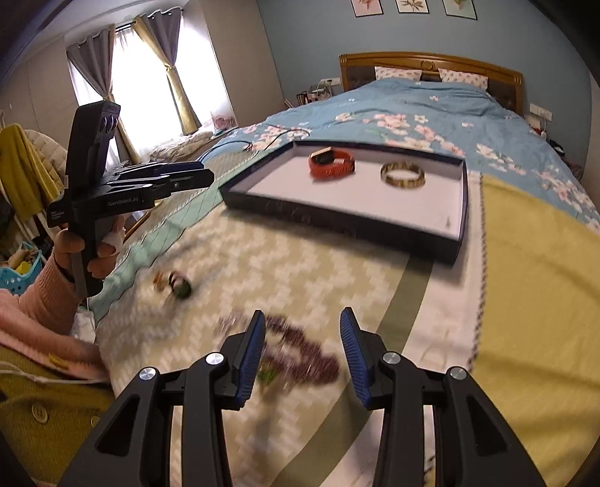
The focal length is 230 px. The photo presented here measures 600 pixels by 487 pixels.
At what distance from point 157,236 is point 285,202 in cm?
22.2

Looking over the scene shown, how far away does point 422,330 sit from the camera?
0.456 ft

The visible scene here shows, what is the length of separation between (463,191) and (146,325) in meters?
0.38

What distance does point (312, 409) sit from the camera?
12.0 centimetres

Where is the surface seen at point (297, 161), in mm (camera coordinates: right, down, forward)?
(-7, -174, 383)

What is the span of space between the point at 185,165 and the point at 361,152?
26.0cm

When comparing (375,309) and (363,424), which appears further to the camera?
(375,309)

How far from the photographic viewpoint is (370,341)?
0.09 m

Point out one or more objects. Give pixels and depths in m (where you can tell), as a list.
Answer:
- bangle (402, 176)
- band (332, 163)
- pink sleeve (41, 307)
- quilted bedspread (300, 262): 0.211 m

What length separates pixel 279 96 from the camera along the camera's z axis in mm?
2451

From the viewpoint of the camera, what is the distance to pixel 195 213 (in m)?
0.33

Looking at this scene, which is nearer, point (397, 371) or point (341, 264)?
point (397, 371)

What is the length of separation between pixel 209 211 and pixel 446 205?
1.062 feet

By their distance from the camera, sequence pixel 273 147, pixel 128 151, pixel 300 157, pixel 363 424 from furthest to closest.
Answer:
pixel 128 151 > pixel 273 147 > pixel 300 157 > pixel 363 424

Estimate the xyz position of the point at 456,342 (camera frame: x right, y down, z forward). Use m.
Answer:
(0.106, 0.057, 0.124)

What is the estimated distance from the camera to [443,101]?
3.474ft

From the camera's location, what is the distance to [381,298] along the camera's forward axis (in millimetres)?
167

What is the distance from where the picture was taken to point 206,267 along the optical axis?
235 mm
